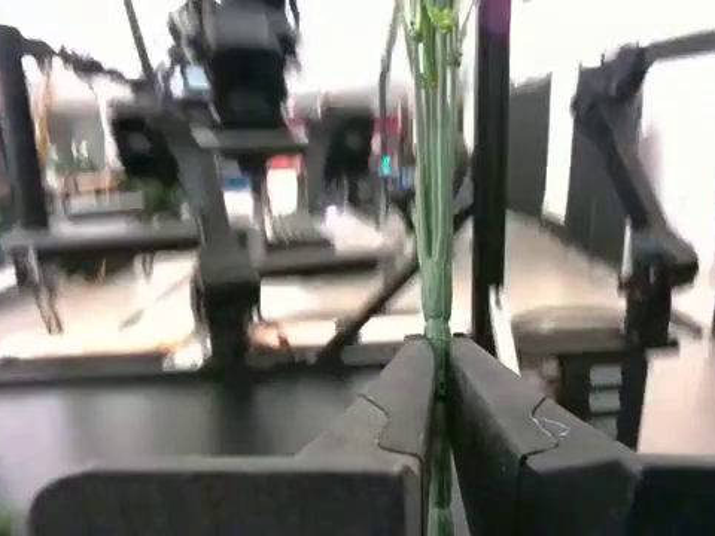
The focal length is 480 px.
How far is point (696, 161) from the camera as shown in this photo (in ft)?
10.707

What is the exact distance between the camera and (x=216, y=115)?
1.259 ft

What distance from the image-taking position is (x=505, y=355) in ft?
1.964

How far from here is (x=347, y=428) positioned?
65 mm

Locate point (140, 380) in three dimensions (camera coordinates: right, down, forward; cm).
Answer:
(-29.5, 15.4, 68.2)

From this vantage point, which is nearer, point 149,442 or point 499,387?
point 499,387

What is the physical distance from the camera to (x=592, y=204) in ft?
13.424

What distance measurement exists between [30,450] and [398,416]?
1.995 feet

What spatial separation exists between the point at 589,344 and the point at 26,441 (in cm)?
72.0

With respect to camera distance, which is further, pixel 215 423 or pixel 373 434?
pixel 215 423

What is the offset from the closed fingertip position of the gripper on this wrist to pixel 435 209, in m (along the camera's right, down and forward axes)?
(-0.001, -0.033, -0.001)

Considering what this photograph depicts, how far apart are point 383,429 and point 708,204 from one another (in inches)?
157.72

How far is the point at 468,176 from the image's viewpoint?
2.030 ft

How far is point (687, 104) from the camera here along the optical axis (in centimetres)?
329.5

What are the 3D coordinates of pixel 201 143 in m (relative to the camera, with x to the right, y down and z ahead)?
(-0.118, -0.095, 0.377)

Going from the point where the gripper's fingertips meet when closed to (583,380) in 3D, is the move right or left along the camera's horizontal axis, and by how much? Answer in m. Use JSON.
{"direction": "right", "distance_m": 0.306}

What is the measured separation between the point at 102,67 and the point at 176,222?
14.94 inches

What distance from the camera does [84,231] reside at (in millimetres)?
1041

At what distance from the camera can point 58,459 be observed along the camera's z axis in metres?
0.514

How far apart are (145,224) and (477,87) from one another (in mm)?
811

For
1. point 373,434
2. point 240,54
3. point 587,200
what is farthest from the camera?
point 587,200

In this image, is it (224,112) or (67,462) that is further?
(67,462)

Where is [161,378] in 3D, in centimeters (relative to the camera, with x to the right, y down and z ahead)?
(-26.8, 15.3, 68.4)

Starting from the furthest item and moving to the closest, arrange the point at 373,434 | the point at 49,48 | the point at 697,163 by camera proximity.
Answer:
the point at 697,163 → the point at 49,48 → the point at 373,434

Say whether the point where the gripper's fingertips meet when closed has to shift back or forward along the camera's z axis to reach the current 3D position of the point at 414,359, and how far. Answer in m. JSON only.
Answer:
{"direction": "back", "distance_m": 0.019}

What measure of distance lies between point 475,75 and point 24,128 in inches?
33.70

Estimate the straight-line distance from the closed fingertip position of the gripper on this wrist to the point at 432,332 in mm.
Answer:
9
